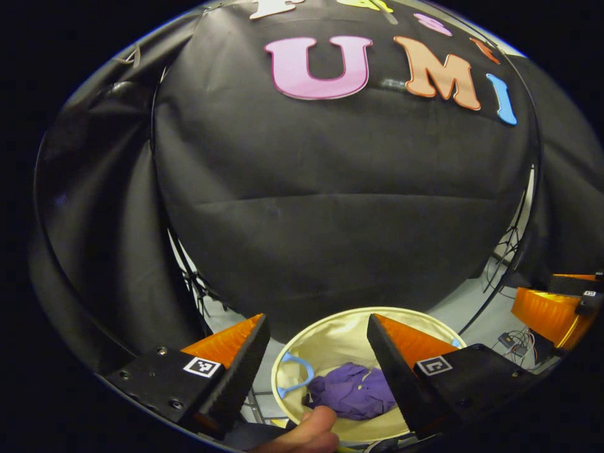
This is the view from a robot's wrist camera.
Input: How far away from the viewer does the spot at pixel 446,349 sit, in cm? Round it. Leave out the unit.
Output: 7
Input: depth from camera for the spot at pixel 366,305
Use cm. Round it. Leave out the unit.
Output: 68
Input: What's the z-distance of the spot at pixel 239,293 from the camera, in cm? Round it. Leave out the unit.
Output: 63
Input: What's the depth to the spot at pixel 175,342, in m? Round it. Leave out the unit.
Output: 0.40
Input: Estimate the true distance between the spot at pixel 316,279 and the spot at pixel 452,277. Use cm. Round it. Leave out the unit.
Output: 59
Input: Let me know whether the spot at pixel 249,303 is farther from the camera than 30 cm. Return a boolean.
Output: True
